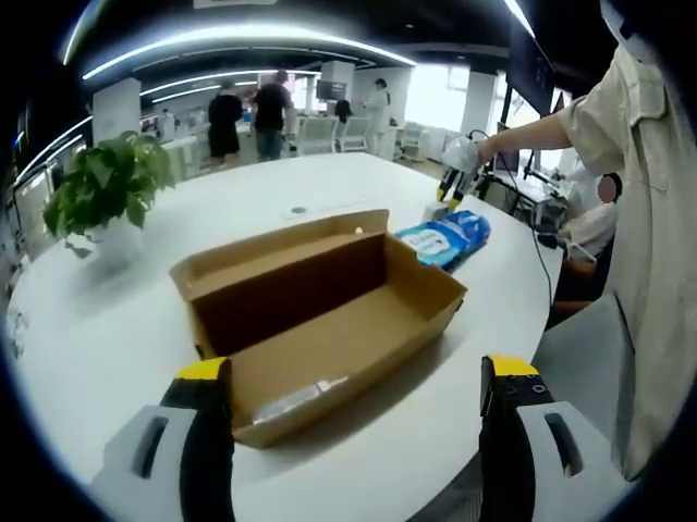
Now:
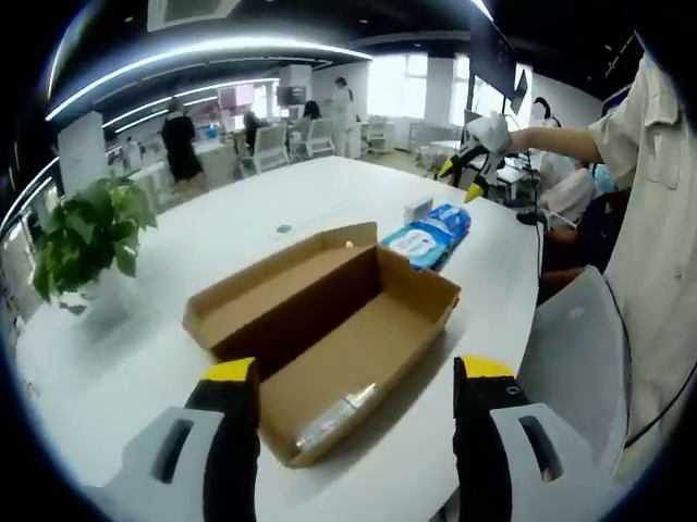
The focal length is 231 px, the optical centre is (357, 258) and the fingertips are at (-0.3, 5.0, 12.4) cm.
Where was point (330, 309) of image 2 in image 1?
[326, 290]
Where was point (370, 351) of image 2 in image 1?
[358, 341]
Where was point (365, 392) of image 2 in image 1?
[339, 381]
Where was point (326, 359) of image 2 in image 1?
[309, 340]
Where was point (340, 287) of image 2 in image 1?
[340, 269]
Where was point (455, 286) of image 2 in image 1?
[461, 286]
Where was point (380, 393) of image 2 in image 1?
[352, 384]
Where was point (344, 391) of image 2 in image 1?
[319, 376]
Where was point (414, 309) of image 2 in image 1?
[414, 306]
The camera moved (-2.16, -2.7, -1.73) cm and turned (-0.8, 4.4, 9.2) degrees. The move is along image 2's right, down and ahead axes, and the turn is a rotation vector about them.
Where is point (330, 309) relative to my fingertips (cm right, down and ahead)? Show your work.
In image 1: (326, 290)
Lens distortion: small
With the camera's turn undone = (326, 290) rotated by (0.8, -4.4, -9.2) degrees = (313, 293)
Disparity in x = 313 - 330 = -17 px
Pixels from centre = 313 - 357 = -44 px
Depth = (focal length × move right - pixels from centre × move ahead) / disparity = (231 × (-2.16) - (-44) × (-1.73)) / (-17) = (-498.96 - 76.12) / (-17) = -575.08 / (-17) = 33.8 cm
Right of the camera = (x - centre x) × depth / focal length = (330 - 357) × 33.8 / 231 = -4.0 cm
Down from the camera = (y - centre y) × depth / focal length = (309 - 258) × 33.8 / 231 = 7.5 cm
From the fingertips = (right, down, depth) - fingertips = (-4.0, 7.5, 33.8) - (-0.3, 5.0, 12.4) = (-3.7, 2.5, 21.4) cm
If I closed now, would that point be between the fingertips? no
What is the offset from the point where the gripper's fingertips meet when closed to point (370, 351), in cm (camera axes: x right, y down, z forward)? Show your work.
In image 1: (358, 341)
Lens distortion: small
With the camera's turn undone = (358, 341) rotated by (0.8, -4.4, -9.2) degrees = (353, 338)
Disparity in x = 353 - 370 = -17 px
Pixels from centre = 353 - 357 = -4 px
Depth = (focal length × move right - pixels from centre × move ahead) / disparity = (231 × (-2.16) - (-4) × (-1.73)) / (-17) = (-498.96 - 6.92) / (-17) = -505.88 / (-17) = 29.8 cm
Right of the camera ≈ 1.9 cm
Down from the camera ≈ 12.8 cm
From the fingertips = (right, down, depth) - fingertips = (1.9, 12.8, 29.8) - (-0.3, 5.0, 12.4) = (2.2, 7.8, 17.4) cm
If I closed now, would that point be between the fingertips? no
